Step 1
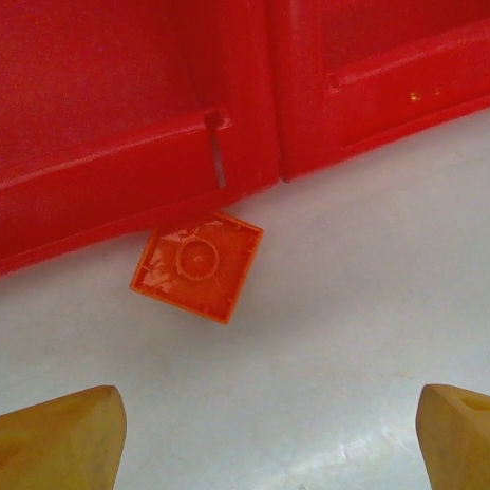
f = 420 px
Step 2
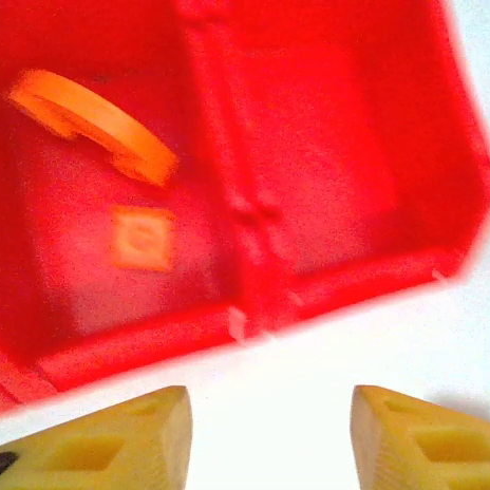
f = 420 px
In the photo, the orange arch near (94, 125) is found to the left of the gripper.
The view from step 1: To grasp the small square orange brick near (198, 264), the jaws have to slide left.
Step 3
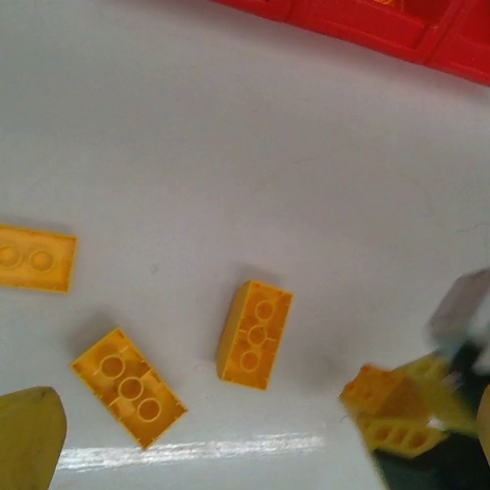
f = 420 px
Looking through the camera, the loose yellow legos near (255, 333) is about 258 mm away.
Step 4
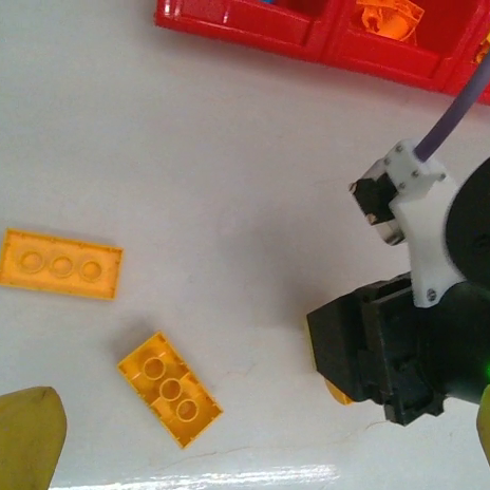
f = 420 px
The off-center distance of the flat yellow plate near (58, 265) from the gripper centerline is 120 mm to the left.
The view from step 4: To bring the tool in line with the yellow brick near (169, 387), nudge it left.
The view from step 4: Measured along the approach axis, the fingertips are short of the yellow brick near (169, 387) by 112 mm.
